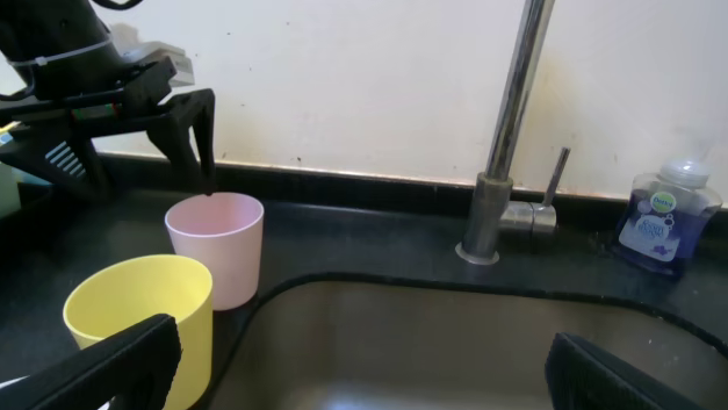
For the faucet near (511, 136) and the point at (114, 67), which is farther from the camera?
the faucet near (511, 136)
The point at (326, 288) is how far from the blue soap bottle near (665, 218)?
34.8 centimeters
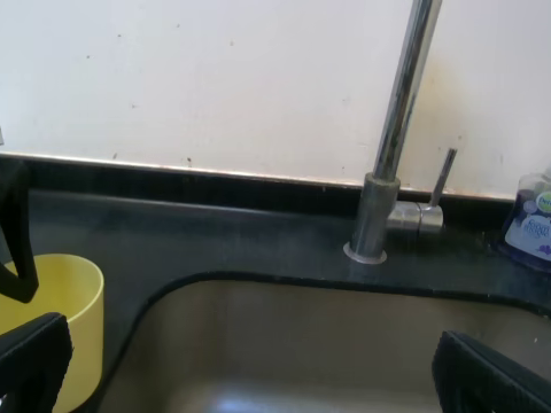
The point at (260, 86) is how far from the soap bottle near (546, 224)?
33.6 centimeters
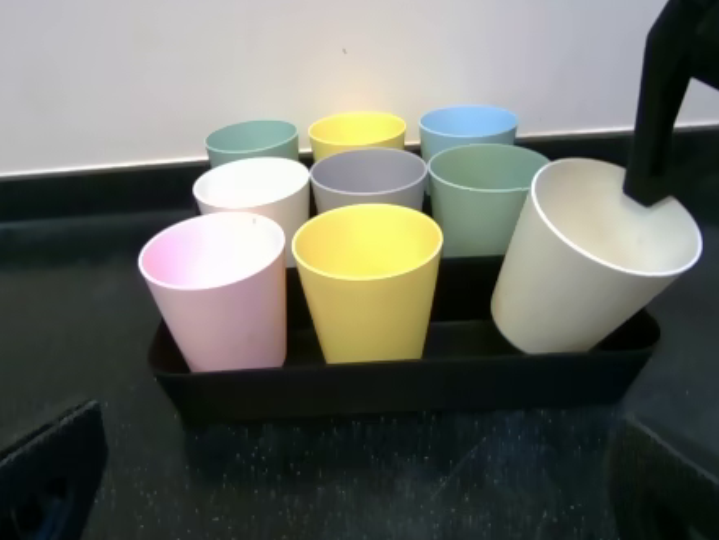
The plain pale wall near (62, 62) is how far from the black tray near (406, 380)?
47.5 centimeters
